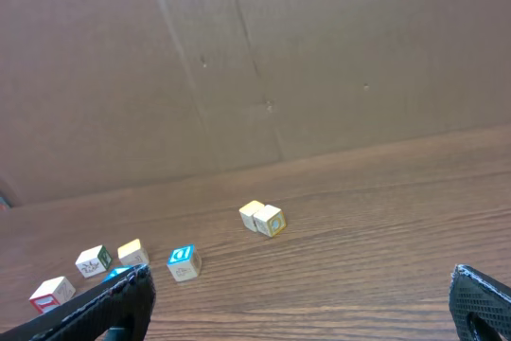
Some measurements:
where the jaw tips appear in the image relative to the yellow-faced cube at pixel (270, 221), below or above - Below
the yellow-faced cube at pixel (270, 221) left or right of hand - Left
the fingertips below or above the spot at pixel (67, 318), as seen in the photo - Above
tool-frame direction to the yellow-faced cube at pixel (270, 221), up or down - Down
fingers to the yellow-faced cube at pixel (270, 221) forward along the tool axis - 11 in
